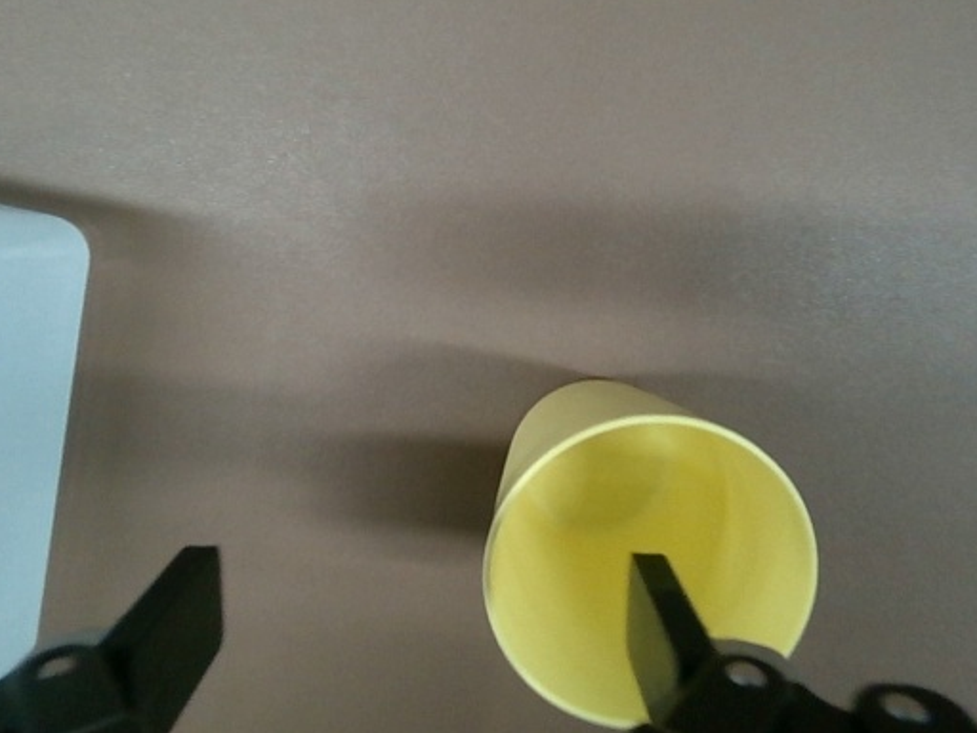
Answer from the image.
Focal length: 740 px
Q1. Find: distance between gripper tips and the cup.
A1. ~9.7cm

